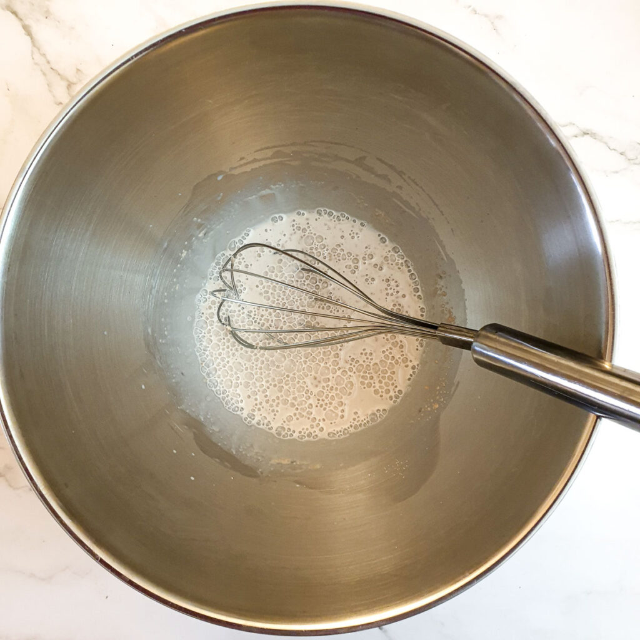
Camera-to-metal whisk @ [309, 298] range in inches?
14.5 inches.
